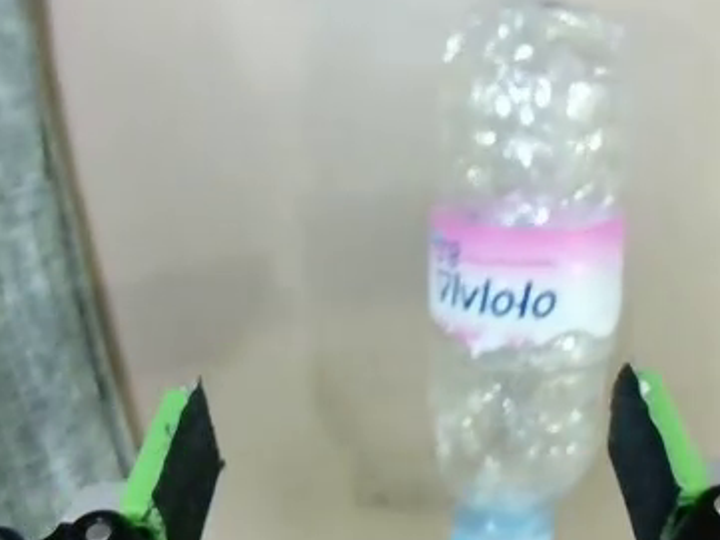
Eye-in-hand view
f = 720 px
the surface at <383, 529> rearward offset from the surface at <665, 104> (m): 0.044
